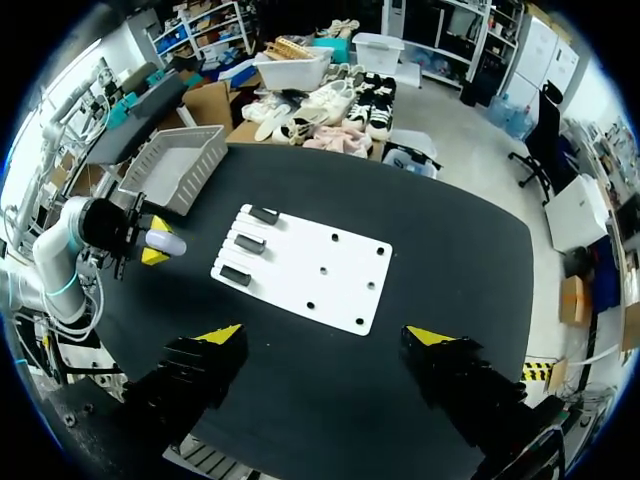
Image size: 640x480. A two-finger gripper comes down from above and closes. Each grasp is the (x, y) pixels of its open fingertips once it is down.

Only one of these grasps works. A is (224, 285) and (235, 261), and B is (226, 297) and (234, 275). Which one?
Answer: A

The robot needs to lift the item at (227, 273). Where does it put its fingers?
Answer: [[235, 288], [244, 266]]

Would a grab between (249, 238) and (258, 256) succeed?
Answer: No

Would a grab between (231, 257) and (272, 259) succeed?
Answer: No

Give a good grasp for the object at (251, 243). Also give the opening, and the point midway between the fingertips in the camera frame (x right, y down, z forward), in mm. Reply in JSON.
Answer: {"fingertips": [[249, 258], [258, 237]], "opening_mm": 41, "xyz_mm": [-124, -6, 359]}

